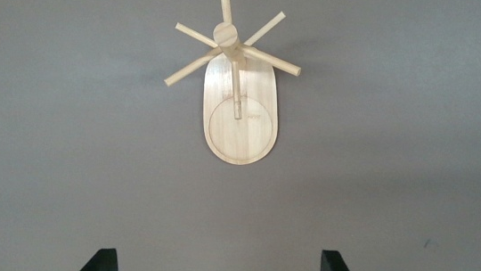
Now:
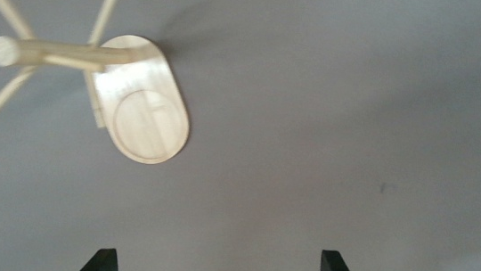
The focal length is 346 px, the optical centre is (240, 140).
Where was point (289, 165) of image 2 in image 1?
[351, 199]
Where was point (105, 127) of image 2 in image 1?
[199, 119]
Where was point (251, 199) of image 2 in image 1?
[308, 220]
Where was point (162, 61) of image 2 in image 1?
[271, 77]
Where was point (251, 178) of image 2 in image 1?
[314, 202]
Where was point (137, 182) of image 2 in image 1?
[211, 176]
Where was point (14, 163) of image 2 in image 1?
[104, 127]
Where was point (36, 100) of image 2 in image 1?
[146, 77]
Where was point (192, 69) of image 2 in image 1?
[294, 92]
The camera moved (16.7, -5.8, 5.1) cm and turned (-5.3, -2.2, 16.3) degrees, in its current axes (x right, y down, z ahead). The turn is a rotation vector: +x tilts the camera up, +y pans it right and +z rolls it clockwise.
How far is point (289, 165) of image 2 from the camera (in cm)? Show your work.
Same point in image 1: (351, 199)
Lens distortion: small
Without the rotation = (351, 199) rotated by (5.3, 2.2, -16.3) degrees = (373, 132)
Parallax in x = 373 - 289 = 84 px
Pixels from centre = 373 - 240 = 133 px
Depth = (focal length × move right - pixels from centre × move ahead) / parallax = (346 × 16.7 - 133 × 5.1) / 84 = (5778.2 - 678.3) / 84 = 5099.9 / 84 = 60.7 cm
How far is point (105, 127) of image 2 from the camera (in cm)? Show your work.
Same point in image 1: (199, 119)
Lens distortion: small
Without the rotation = (199, 119) rotated by (5.3, 2.2, -16.3) degrees = (203, 98)
Parallax in x = 203 - 105 = 98 px
Pixels from centre = 203 - 240 = -37 px
Depth = (focal length × move right - pixels from centre × move ahead) / parallax = (346 × 16.7 - (-37) × 5.1) / 98 = (5778.2 - (-188.7)) / 98 = 5966.9 / 98 = 60.9 cm
